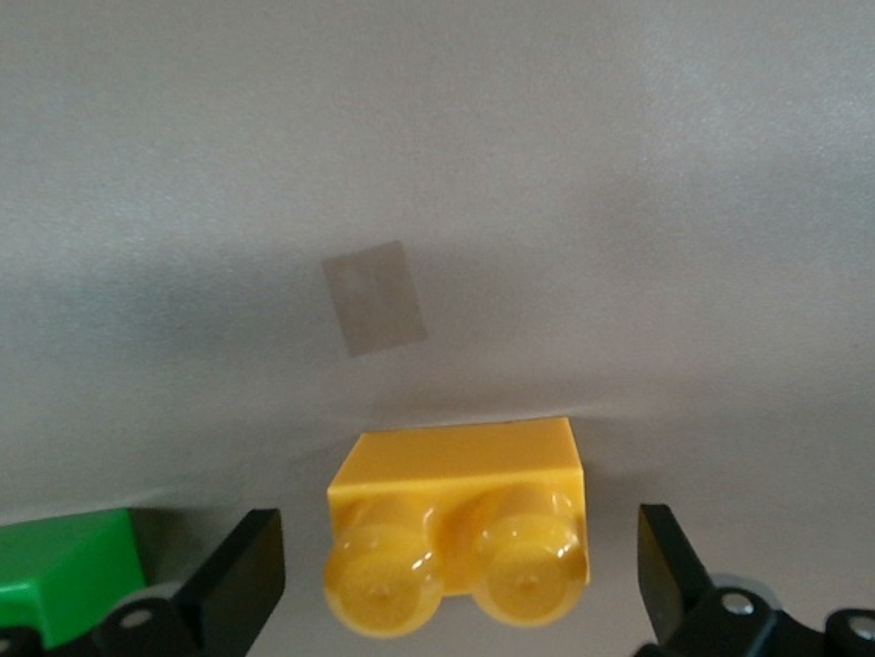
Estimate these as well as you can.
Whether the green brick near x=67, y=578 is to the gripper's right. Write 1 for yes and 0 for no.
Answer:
0
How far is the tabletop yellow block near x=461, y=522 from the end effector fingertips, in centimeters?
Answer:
2.3 centimeters
